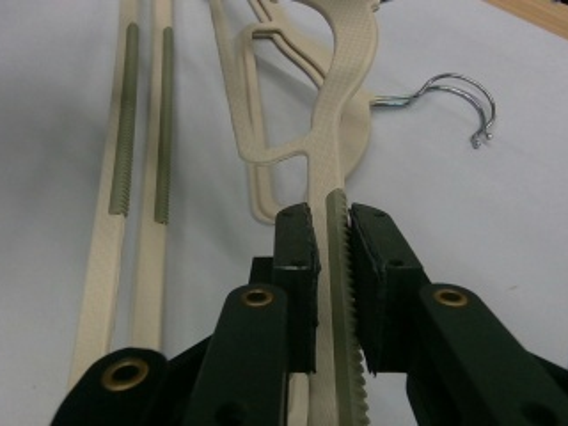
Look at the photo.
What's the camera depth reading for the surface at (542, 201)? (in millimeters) 211 millimetres.
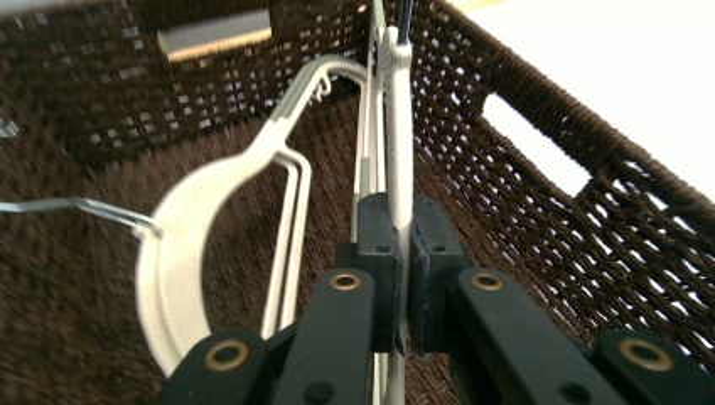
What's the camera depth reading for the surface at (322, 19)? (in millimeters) 290 millimetres.
